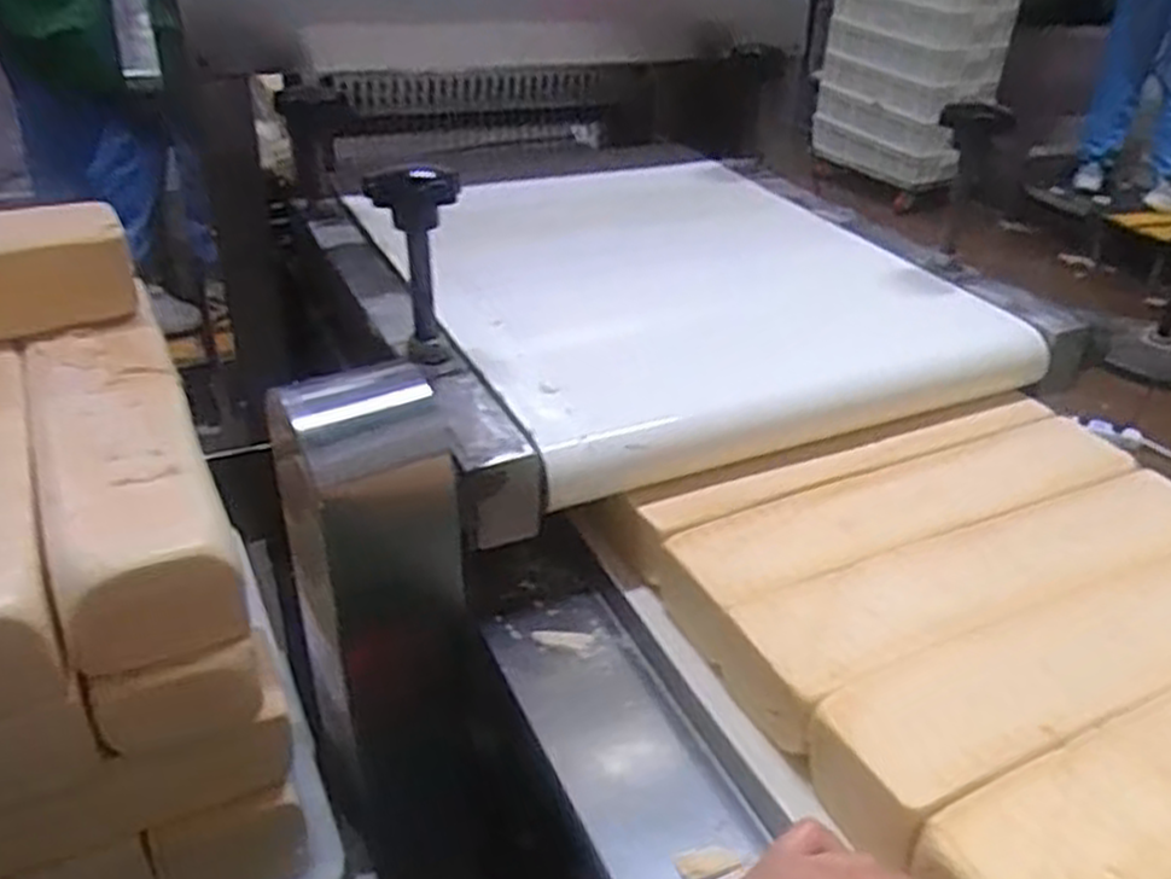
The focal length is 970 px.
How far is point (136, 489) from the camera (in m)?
0.50
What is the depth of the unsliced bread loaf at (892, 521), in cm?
66.4
